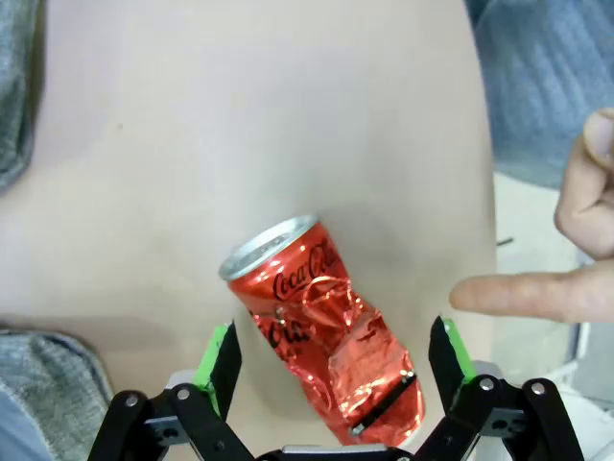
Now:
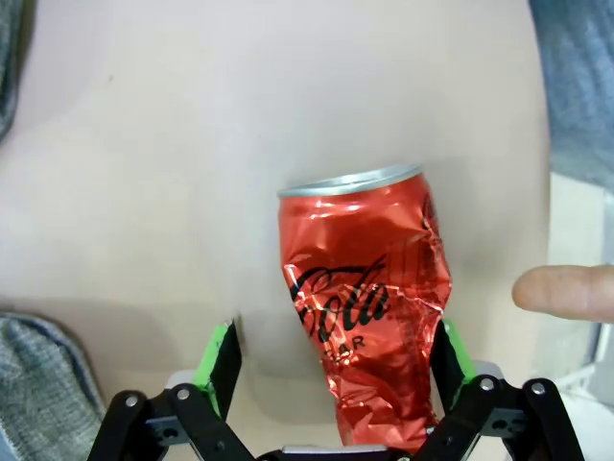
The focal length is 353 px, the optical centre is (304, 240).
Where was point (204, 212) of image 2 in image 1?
[204, 240]
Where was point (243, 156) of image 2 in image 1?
[234, 193]
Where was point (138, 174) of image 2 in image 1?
[147, 209]
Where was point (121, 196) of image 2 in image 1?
[133, 228]
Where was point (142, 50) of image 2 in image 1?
[145, 103]
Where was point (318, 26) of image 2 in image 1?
[292, 82]
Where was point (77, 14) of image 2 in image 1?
[83, 67]
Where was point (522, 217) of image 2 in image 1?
[469, 231]
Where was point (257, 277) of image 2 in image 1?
hidden
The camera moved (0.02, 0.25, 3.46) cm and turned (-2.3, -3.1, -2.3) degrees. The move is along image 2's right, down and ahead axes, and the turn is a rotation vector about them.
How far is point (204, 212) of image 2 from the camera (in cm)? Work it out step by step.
Same point in image 1: (204, 240)
Lens distortion: small
With the camera's turn undone = (204, 240) rotated by (2.3, 3.1, 2.3) degrees = (225, 222)
Shift in x = 225 − 204 = 21 px
Pixels from centre = 225 − 304 = -79 px
Depth = (focal length × move right − pixels from centre × move ahead) ÷ shift = (353 × 0.02 − (-79) × 3.46) ÷ 21 = (7.06 − (-273.34)) ÷ 21 = 280.4 ÷ 21 = 13.4 cm
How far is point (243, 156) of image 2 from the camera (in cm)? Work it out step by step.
Same point in image 1: (234, 193)
Lens distortion: small
With the camera's turn undone = (234, 193) rotated by (2.3, 3.1, 2.3) degrees = (255, 177)
Shift in y = 177 − 156 = 21 px
Pixels from centre = 177 − 240 = -63 px
Depth = (focal length × move down − pixels from centre × move ahead) ÷ shift = (353 × 0.25 − (-63) × 3.46) ÷ 21 = (88.25 − (-217.98)) ÷ 21 = 306.23 ÷ 21 = 14.6 cm
